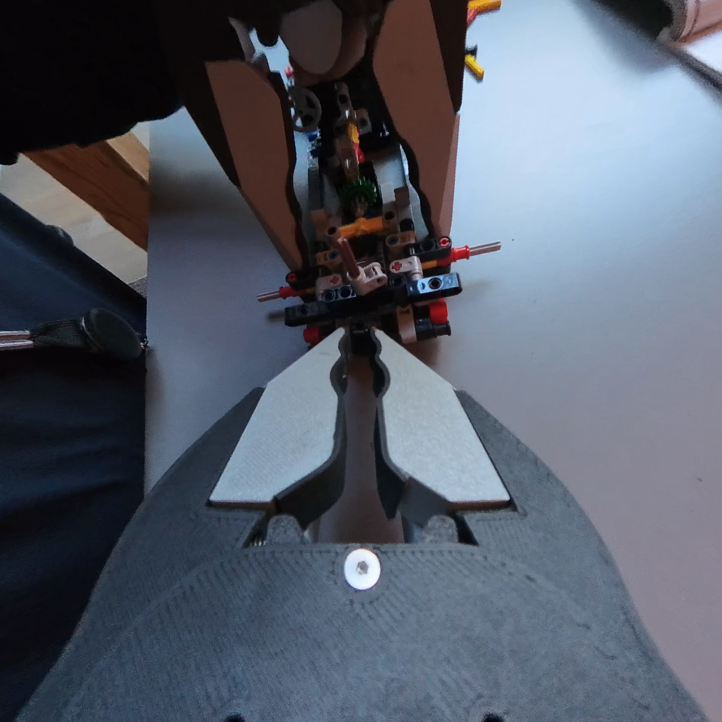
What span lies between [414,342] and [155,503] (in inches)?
4.56

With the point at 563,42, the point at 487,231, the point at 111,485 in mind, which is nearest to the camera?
the point at 111,485

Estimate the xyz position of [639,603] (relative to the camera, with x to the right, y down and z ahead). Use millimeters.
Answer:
(102, 89, 111)

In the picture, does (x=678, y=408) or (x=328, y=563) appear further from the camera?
(x=678, y=408)

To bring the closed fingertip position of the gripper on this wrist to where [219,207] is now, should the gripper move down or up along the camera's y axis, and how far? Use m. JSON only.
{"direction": "up", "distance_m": 0.103}

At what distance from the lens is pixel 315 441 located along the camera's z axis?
0.08 m

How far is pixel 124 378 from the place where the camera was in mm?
177

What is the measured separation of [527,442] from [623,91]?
22.7 cm

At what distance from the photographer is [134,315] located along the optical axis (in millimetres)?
209

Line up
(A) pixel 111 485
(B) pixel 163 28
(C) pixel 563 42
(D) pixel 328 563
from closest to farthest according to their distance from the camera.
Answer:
1. (D) pixel 328 563
2. (B) pixel 163 28
3. (A) pixel 111 485
4. (C) pixel 563 42

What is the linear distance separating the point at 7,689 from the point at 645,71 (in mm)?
434

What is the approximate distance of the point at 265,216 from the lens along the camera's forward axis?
14.5 centimetres

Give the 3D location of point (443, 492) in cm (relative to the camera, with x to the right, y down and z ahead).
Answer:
(1.8, 2.9, 6.6)

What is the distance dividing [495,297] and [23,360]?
0.743ft

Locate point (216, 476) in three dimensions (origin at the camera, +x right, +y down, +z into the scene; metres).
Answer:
(-0.033, 0.026, 0.069)

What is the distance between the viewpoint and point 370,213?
17.6 centimetres

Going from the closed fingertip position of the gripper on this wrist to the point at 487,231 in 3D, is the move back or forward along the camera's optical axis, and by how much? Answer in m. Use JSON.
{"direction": "forward", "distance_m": 0.023}

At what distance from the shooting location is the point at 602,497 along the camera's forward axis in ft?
0.41

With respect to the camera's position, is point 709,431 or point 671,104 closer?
point 709,431

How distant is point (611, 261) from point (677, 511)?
115 mm

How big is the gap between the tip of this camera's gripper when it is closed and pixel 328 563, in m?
0.11

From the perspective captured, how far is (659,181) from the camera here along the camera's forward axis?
0.16 m

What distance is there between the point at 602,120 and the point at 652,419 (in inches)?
7.13

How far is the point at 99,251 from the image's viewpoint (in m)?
1.34

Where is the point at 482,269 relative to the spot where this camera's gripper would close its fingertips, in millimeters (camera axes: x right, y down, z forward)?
(68, -37, 16)

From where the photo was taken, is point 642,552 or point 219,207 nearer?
point 642,552

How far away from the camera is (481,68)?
21.5 cm
